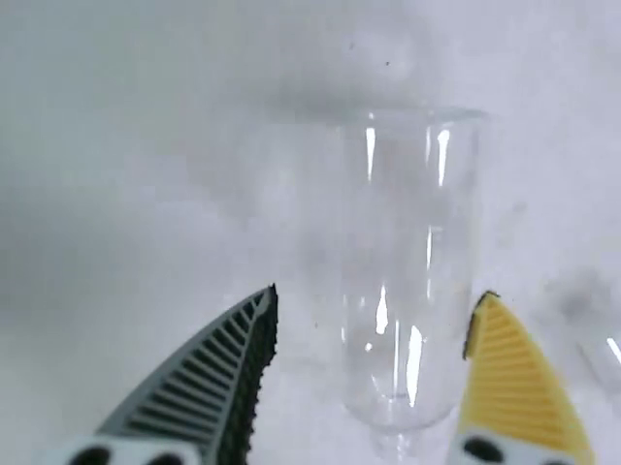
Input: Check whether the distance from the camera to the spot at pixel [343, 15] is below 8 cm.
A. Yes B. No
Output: B
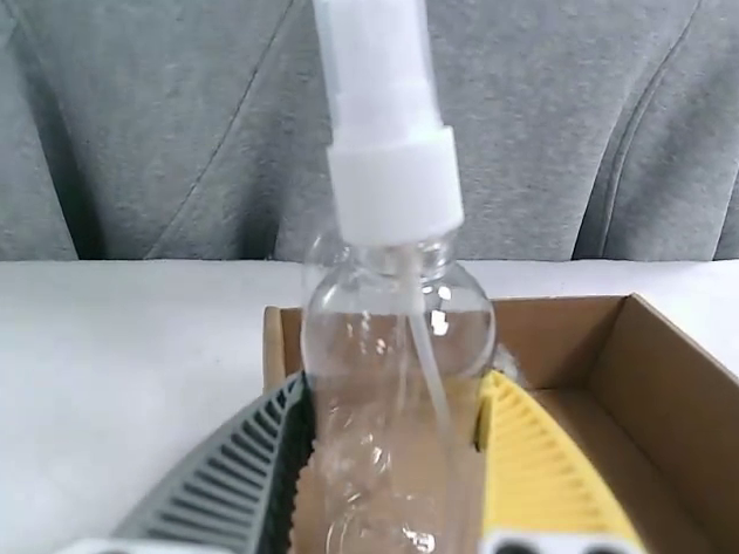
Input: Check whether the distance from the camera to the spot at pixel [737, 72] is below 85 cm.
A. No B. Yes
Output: B
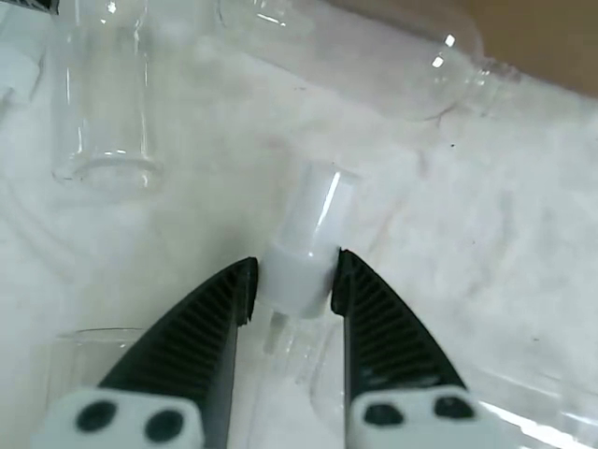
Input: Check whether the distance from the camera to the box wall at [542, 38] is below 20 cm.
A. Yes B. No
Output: A
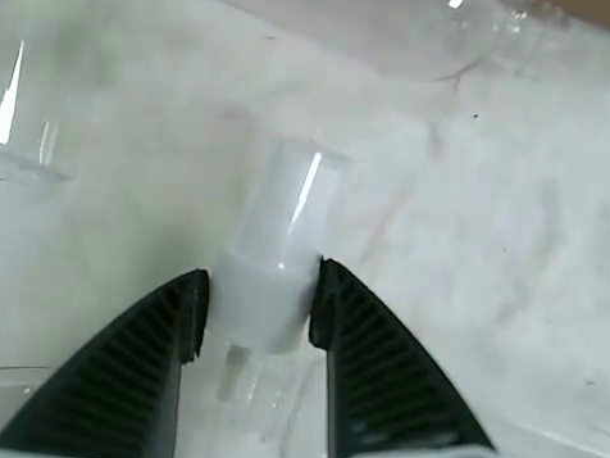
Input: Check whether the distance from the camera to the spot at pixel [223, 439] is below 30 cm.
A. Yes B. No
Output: A
